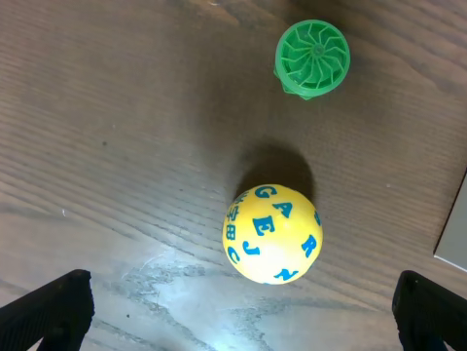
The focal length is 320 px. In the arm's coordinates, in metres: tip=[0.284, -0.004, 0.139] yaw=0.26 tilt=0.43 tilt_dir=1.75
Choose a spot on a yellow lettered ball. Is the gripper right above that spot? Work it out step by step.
Yellow lettered ball: pixel (272, 234)
Where the gripper would land: (230, 226)
Error right in the image ≈ 0.024 m
Error up in the image ≈ -0.001 m
Image right, in the arm's axes = (cos(yaw), sin(yaw)) = (cos(0.26), sin(0.26)) = (0.966, 0.257)
Image up, in the arm's axes = (-sin(yaw), cos(yaw)) = (-0.257, 0.966)
Move = error right × image right + error up × image up = 0.024 × (0.966, 0.257) + (-0.001) × (-0.257, 0.966) = (0.023, 0.005) m
Target = tip + move = (0.284, -0.004) + (0.023, 0.005) = (0.307, 0.001) m
Length of the move = √(0.023² + 0.005²) = 0.024 m
Lined up (within 0.02 m)? 0.024 ≥ 0.02, so no
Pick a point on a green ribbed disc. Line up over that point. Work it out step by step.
Green ribbed disc: pixel (311, 58)
Where the gripper would land: (230, 226)
Error right in the image ≈ 0.056 m
Error up in the image ≈ 0.111 m
Image right, in the arm's axes = (cos(yaw), sin(yaw)) = (cos(0.26), sin(0.26)) = (0.966, 0.257)
Image up, in the arm's axes = (-sin(yaw), cos(yaw)) = (-0.257, 0.966)
Move = error right × image right + error up × image up = 0.056 × (0.966, 0.257) + 0.111 × (-0.257, 0.966) = (0.026, 0.122) m
Target = tip + move = (0.284, -0.004) + (0.026, 0.122) = (0.310, 0.118) m
Length of the move = √(0.026² + 0.122²) = 0.125 m
Already lined up (within 0.02 m)? 0.125 ≥ 0.02, so no
